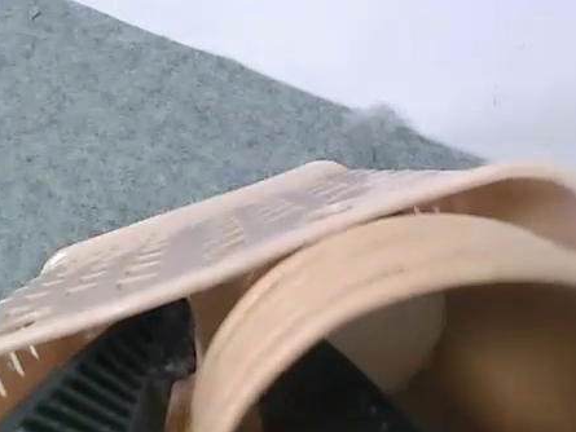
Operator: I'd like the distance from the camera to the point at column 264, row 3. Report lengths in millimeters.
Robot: around 315mm
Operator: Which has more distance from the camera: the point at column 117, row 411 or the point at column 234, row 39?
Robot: the point at column 234, row 39
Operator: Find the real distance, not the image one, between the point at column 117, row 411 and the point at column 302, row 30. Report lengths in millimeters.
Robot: around 260mm
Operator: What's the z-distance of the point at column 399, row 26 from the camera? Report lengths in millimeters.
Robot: around 304mm
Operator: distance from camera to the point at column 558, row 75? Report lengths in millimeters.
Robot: around 291mm
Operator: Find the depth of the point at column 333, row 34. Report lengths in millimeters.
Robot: around 312mm
